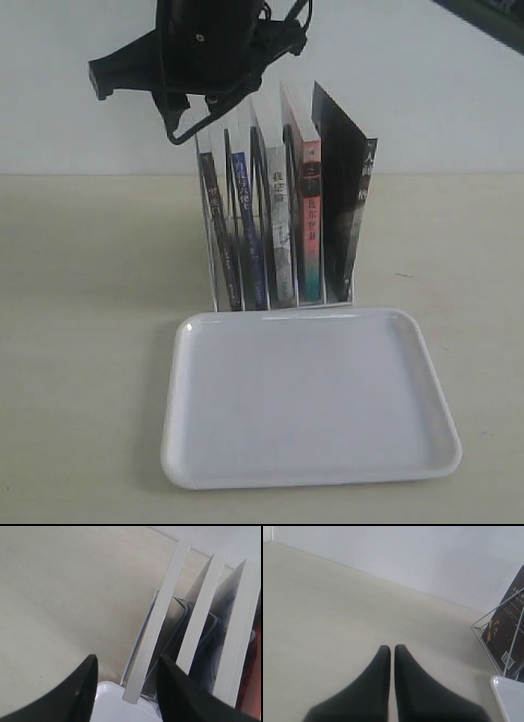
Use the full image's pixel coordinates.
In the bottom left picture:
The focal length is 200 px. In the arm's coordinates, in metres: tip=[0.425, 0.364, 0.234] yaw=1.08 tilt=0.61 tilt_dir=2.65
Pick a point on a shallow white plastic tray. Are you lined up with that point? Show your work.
Shallow white plastic tray: pixel (118, 705)
Where the gripper would land if lowered straight down: (128, 668)
Error right in the picture ≈ -0.012 m
Error up in the picture ≈ -0.058 m
Picture right, in the arm's axes = (cos(yaw), sin(yaw)) = (cos(1.08), sin(1.08)) = (0.471, 0.882)
Picture up, in the arm's axes = (-sin(yaw), cos(yaw)) = (-0.882, 0.471)
Move = error right * picture right + error up * picture up = -0.012 * (0.471, 0.882) + (-0.058) * (-0.882, 0.471) = (0.046, -0.038) m
Goal = tip + move = (0.425, 0.364) + (0.046, -0.038) = (0.471, 0.326) m
Distance to move = sqrt(0.046^2 + (-0.038)^2) = 0.060 m
Lined up (within 0.02 m)? 0.060 >= 0.02, so no
